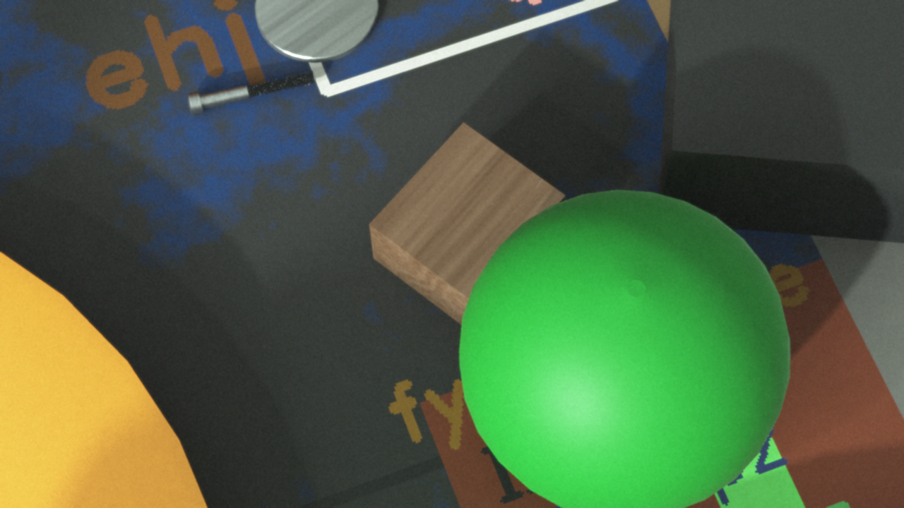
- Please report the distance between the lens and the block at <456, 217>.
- It's roughly 34.4 centimetres from the lens.
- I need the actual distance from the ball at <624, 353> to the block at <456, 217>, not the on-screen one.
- The distance is about 6.4 centimetres.
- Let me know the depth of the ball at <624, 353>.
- Depth: 29.0 centimetres.
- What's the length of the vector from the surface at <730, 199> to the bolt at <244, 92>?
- That's roughly 9.9 centimetres.
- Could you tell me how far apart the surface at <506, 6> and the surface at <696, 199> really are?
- The distance is about 6.2 centimetres.
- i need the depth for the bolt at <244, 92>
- 36.9 centimetres, roughly.
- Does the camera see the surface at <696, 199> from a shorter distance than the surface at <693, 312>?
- no
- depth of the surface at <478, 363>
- Roughly 30.5 centimetres from the viewpoint.
